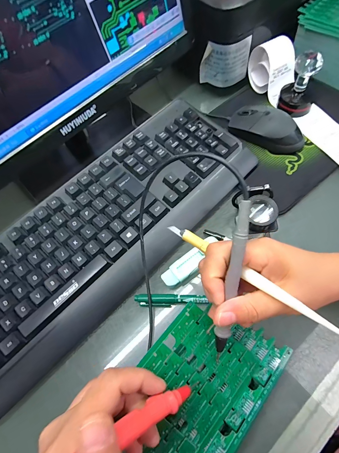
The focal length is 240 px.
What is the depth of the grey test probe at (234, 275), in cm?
18.0
